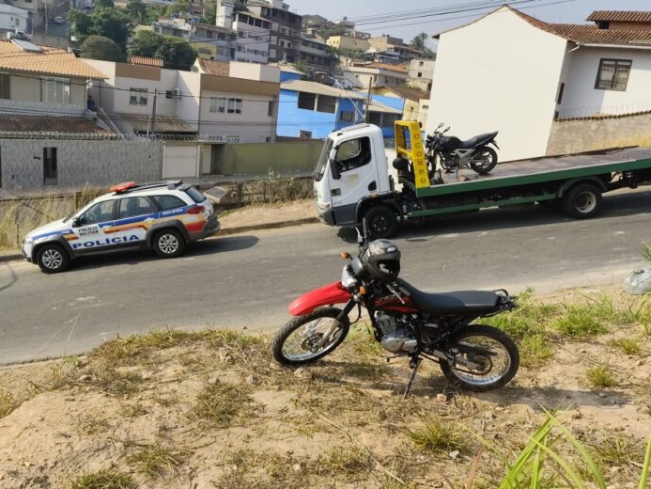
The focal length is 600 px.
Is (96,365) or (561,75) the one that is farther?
(561,75)

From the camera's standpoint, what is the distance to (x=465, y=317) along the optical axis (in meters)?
5.08

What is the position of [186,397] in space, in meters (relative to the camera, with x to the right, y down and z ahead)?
(-1.17, 1.28, 5.05)

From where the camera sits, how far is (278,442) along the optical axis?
432 centimetres

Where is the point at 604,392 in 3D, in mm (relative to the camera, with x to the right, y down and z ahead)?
(2353, 1248, 4982)

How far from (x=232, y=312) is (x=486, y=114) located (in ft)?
68.4

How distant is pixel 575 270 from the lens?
30.8 feet

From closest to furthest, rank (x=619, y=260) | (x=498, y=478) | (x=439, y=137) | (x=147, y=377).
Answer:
(x=498, y=478)
(x=147, y=377)
(x=619, y=260)
(x=439, y=137)

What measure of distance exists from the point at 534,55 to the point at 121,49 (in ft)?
215

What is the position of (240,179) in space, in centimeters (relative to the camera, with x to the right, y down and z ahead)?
(-480, -367, 3364)

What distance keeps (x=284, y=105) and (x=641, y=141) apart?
1533 inches

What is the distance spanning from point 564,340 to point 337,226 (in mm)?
7078

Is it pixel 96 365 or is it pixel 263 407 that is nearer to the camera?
pixel 263 407

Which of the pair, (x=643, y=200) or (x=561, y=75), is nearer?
(x=643, y=200)

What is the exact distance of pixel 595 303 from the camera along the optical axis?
681 centimetres

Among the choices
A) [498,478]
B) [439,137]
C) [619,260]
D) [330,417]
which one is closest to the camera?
[498,478]

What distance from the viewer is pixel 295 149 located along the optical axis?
36610mm

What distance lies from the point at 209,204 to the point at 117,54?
203 ft

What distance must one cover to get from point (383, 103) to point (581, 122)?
34.7 m

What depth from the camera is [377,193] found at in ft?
40.2

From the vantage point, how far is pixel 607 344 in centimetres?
585

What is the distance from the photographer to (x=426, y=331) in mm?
5170

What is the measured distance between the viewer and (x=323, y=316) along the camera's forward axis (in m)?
5.42
